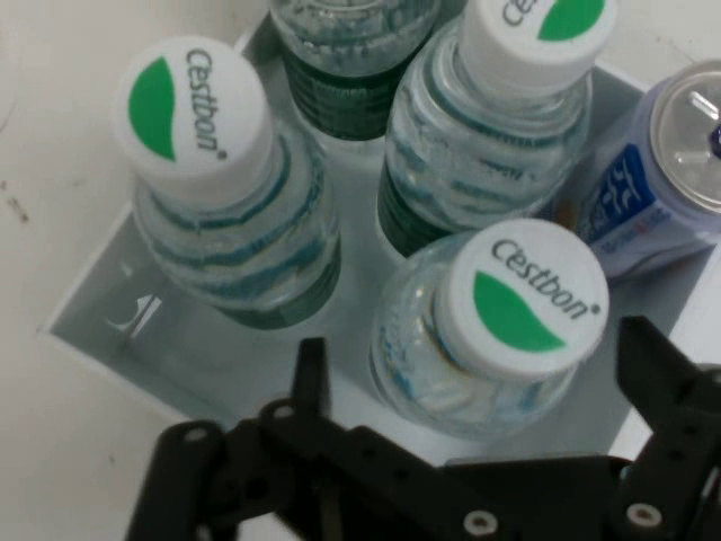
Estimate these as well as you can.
Question: At which pixel can you see a white cap, and how far away, in cm? It may not be in the frame, in which case answer can't see it.
Answer: <522, 295>, 13.2 centimetres

Question: distance from pixel <277, 126> to the tilted can seen at <666, 182>? It may not be in the frame, in which case answer can't see it.
Answer: roughly 11.3 centimetres

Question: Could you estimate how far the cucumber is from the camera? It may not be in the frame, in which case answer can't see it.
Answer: can't see it

Question: which is deeper pixel <76, 47> or pixel <564, 43>
Answer: pixel <76, 47>

Question: Is the gap between the camera and pixel <95, 404> smaller than 10 centimetres? Write 1 for yes and 0 for no.
Answer: 0

